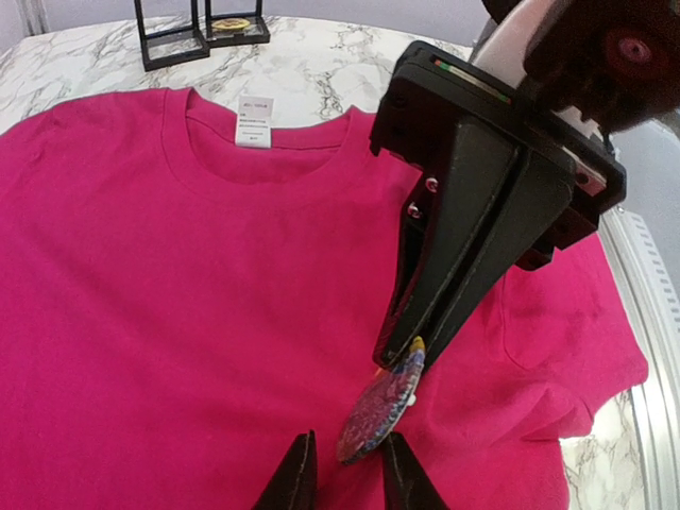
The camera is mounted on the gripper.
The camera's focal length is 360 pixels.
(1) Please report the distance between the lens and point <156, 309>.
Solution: 16.3 cm
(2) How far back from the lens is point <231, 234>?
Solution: 19.4 cm
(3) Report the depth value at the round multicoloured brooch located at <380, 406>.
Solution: 9.1 cm
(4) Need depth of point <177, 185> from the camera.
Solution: 20.6 cm
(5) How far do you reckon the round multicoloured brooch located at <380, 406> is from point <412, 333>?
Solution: 2.3 cm
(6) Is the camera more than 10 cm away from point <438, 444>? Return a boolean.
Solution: true
